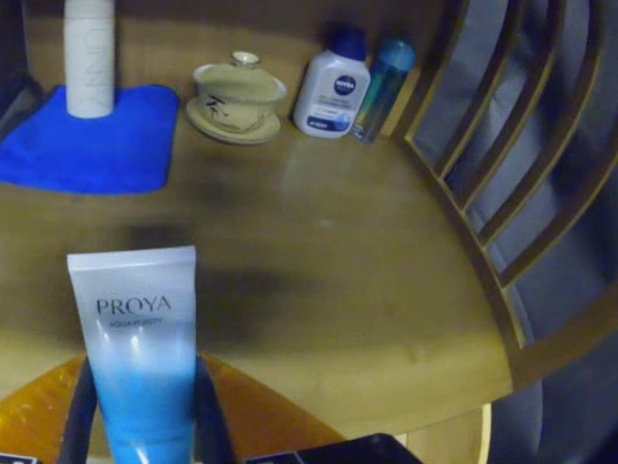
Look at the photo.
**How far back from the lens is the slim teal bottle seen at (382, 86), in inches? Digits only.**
14.2

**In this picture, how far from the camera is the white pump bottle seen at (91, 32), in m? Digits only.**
0.202

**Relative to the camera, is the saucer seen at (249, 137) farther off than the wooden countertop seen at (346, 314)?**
yes

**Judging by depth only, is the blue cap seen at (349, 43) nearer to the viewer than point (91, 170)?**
no

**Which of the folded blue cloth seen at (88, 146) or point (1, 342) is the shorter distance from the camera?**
point (1, 342)

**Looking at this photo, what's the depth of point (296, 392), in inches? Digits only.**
6.8

